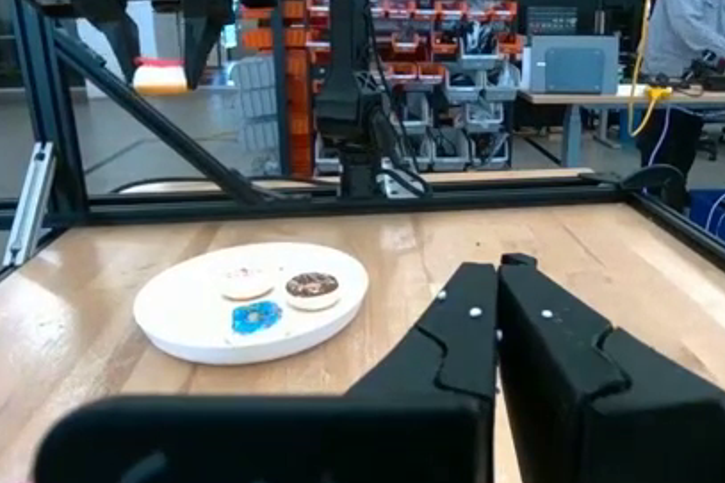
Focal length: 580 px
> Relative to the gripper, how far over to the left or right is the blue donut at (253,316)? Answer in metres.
left: 0.161 m
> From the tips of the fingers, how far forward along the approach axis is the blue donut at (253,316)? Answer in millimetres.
301 mm
